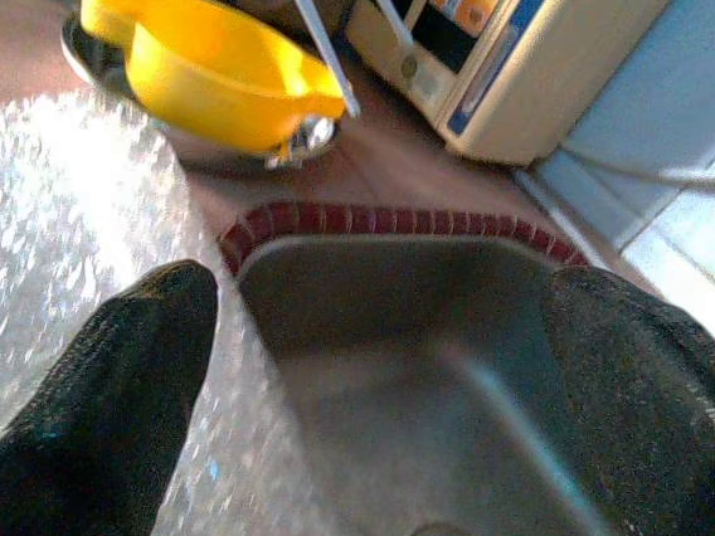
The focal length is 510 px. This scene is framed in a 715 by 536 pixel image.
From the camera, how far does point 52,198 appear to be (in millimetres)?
176

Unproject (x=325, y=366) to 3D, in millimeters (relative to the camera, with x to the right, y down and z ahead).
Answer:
(-25, 78, 400)

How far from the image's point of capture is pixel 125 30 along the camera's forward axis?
0.243 m

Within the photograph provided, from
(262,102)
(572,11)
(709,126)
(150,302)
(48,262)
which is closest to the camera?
(150,302)

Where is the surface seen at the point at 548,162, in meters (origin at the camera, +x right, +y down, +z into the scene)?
(0.193, -0.107, 0.515)

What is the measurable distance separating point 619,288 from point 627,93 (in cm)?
45.6

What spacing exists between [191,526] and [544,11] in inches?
14.54

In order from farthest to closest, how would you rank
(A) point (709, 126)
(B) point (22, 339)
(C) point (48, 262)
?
1. (A) point (709, 126)
2. (C) point (48, 262)
3. (B) point (22, 339)

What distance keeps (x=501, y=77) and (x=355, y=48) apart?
17.9cm

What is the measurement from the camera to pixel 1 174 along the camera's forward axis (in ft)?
0.577

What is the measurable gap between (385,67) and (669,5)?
0.247 meters

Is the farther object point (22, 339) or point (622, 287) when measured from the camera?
point (22, 339)

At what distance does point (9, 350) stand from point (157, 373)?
0.083 metres

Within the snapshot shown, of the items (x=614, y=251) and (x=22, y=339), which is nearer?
(x=22, y=339)

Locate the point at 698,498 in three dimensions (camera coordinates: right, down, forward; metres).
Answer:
(0.041, 0.028, 0.061)

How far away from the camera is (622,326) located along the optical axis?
7.5 centimetres

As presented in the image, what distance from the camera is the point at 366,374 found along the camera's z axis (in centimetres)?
42.0

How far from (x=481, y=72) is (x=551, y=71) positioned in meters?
0.054

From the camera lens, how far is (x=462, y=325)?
449 millimetres

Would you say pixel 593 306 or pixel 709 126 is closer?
pixel 593 306

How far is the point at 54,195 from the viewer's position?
177 millimetres

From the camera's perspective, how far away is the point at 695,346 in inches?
2.67

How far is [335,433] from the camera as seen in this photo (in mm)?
379
